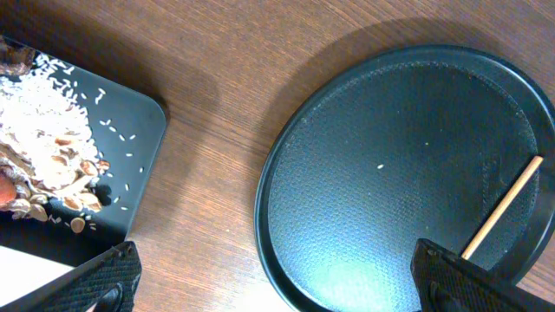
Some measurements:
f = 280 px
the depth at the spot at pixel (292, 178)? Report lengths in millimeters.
314 millimeters.

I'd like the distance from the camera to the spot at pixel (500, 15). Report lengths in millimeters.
Its depth is about 294 millimeters.

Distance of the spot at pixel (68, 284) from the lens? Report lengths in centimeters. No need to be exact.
Its depth is about 6 centimeters.

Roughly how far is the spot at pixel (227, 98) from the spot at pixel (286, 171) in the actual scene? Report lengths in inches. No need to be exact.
About 4 inches.

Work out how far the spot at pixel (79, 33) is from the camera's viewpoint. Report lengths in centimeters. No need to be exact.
It's 26 centimeters away.

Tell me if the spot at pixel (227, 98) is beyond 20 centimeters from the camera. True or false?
true

